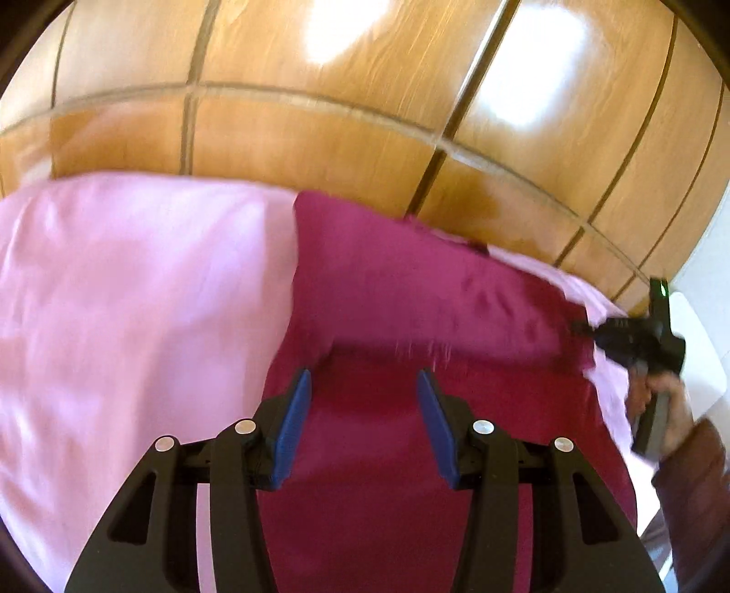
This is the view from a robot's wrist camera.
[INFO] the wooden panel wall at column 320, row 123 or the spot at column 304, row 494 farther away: wooden panel wall at column 320, row 123
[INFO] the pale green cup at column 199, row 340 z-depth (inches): No pale green cup visible.
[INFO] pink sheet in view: Y.
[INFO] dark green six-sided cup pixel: Not found.
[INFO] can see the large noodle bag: N.
